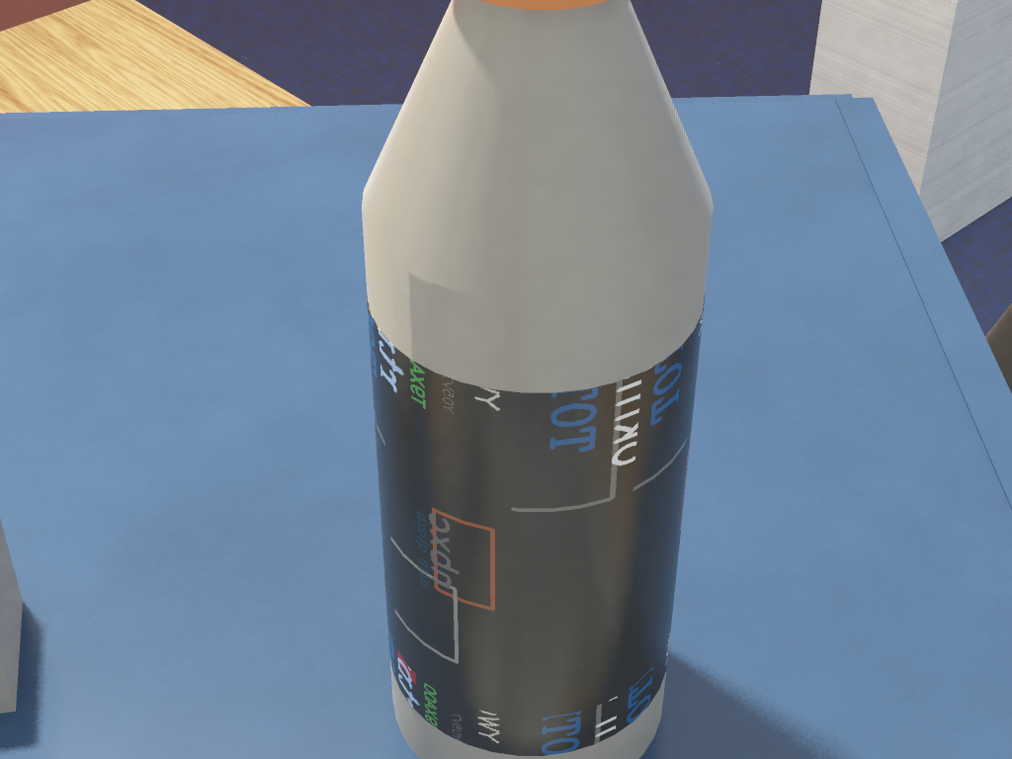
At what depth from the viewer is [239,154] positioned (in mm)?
502

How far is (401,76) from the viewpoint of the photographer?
9.118 ft

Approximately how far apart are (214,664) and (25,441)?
0.092 meters

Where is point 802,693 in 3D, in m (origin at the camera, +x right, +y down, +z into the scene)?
(0.063, 0.066, 0.334)

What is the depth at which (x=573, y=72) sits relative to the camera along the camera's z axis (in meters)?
0.227

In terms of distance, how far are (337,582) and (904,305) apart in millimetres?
183

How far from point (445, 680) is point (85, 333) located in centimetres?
18.2

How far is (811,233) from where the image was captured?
468 mm

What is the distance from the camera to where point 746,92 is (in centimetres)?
274.0

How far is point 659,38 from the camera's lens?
114.02 inches

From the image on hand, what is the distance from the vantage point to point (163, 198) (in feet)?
1.582

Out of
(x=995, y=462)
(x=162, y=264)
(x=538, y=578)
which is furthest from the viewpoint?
(x=162, y=264)

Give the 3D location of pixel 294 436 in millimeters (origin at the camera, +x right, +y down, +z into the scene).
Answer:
(-53, 14, 397)

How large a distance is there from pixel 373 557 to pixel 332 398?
2.31 inches

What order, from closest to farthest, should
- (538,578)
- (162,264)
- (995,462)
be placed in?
(538,578) → (995,462) → (162,264)

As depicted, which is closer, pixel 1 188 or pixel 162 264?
pixel 162 264

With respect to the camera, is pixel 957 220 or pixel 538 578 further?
pixel 957 220

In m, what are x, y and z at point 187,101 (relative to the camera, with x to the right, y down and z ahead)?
(-0.240, -0.210, 1.195)

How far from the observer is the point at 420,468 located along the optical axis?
26.6cm

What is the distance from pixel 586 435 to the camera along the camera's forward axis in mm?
253

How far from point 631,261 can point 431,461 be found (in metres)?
0.051

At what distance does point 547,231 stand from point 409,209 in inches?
0.89

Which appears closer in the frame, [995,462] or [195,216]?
[995,462]
